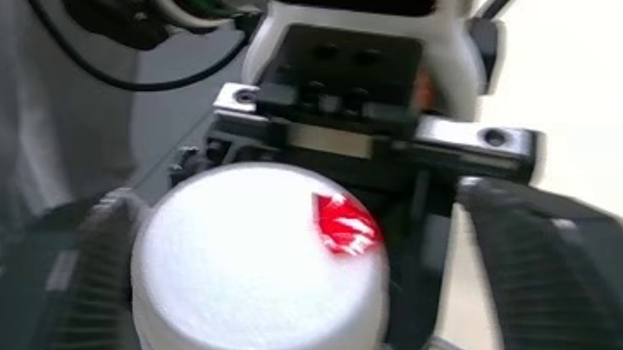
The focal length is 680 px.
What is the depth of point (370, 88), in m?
0.158
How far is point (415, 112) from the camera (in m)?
0.157
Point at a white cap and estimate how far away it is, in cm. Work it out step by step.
Position in the image: (260, 323)
Endpoints: (135, 301), (386, 301)
Size in pixels = 386 - 135 = 251 px
True size ≈ 3.4 cm
Depth = focal length * true size / size in pixels = 680 * 3.4 / 251 = 9.2 cm
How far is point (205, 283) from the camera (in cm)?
9.1
